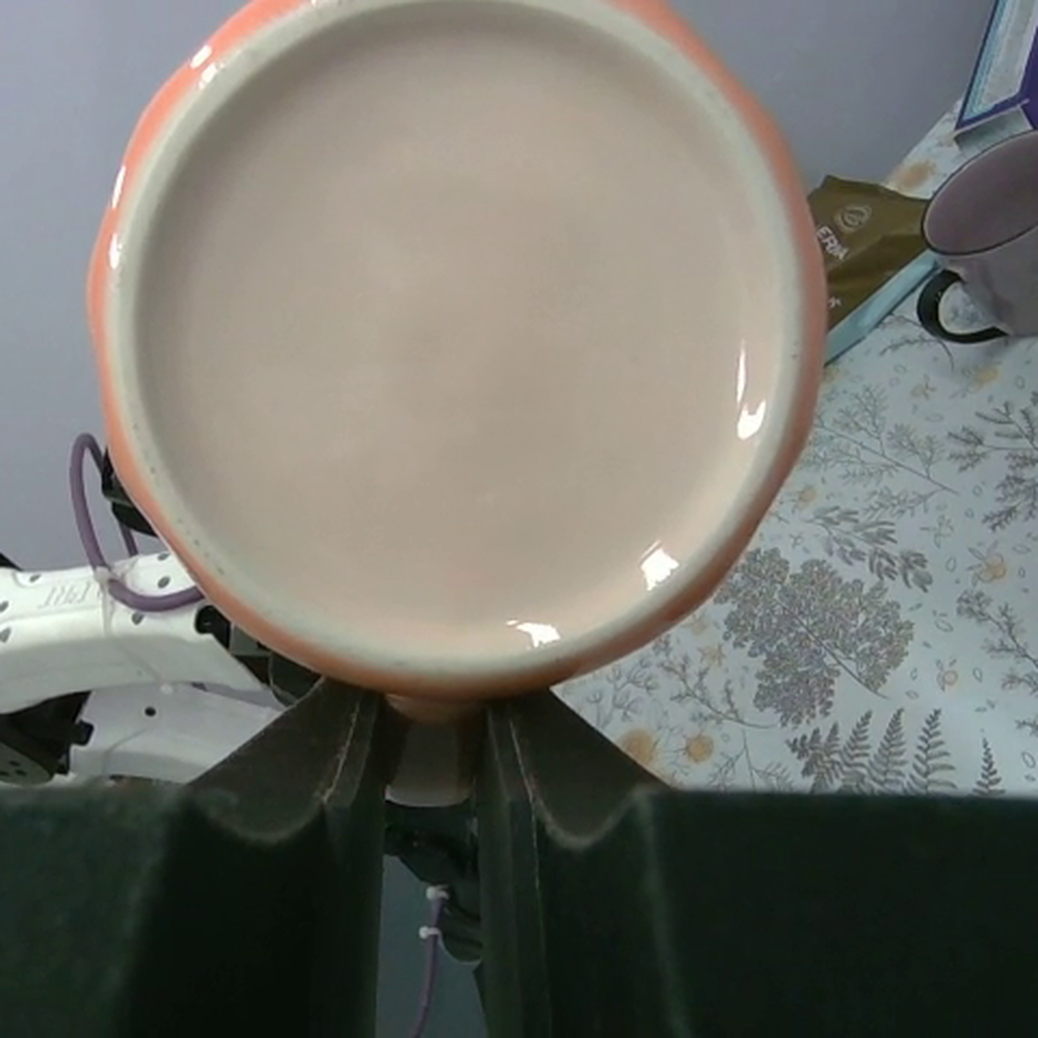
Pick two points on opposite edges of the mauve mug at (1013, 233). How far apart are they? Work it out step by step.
Actual size: about 11.4 cm
Edges: (1006, 333), (1021, 134)
Size in pixels = sqrt((1021 - 1006)^2 + (333 - 134)^2) = 200 px
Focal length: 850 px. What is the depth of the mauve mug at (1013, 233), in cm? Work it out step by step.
Distance from the camera = focal length * actual size / size in pixels = 850 * 11.4 / 200 = 48.5 cm
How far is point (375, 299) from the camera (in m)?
0.083
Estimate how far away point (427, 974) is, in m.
0.625
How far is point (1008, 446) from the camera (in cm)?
49.7
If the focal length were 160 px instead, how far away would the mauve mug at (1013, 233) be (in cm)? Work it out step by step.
Distance from the camera = focal length * actual size / size in pixels = 160 * 11.4 / 200 = 9.1 cm
